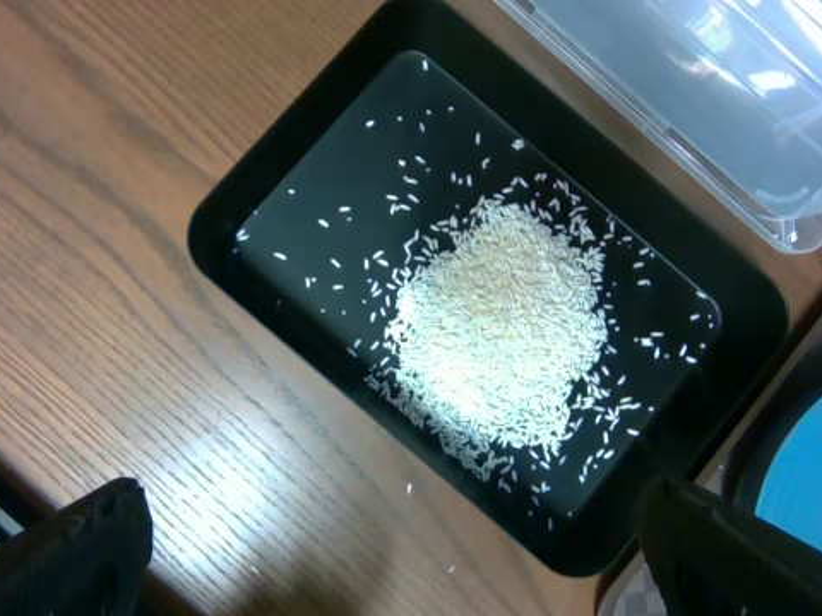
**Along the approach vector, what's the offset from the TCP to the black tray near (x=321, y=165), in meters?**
Roughly 0.247 meters.

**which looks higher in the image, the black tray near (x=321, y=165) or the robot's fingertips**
The black tray near (x=321, y=165).

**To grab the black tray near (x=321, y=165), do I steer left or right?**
Left.

